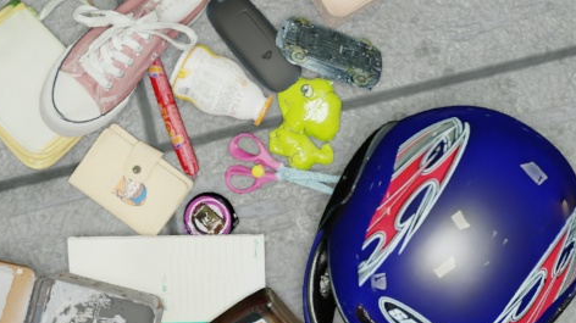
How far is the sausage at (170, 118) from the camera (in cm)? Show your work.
Opposite edges: (153, 61), (194, 178)
True size ≈ 13.6 cm
Size in pixels = √((194 − 153)² + (178 − 61)²) = 124 px
Focal length ≈ 1120 px
Depth = focal length × true size / size in pixels = 1120 × 13.6 / 124 = 122.8 cm
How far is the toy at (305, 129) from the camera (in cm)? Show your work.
Opposite edges: (305, 78), (305, 169)
True size ≈ 9.9 cm
Size in pixels = 169 − 78 = 91 px
Depth = focal length × true size / size in pixels = 1120 × 9.9 / 91 = 121.8 cm
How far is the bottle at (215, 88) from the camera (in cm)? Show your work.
Opposite edges: (176, 63), (267, 112)
True size ≈ 11.1 cm
Size in pixels = √((267 − 176)² + (112 − 63)²) = 103 px
Depth = focal length × true size / size in pixels = 1120 × 11.1 / 103 = 120.7 cm
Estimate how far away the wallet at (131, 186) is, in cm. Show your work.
Opposite edges: (89, 148), (175, 213)
True size ≈ 11.7 cm
Size in pixels = √((175 − 89)² + (213 − 148)²) = 108 px
Depth = focal length × true size / size in pixels = 1120 × 11.7 / 108 = 121.3 cm
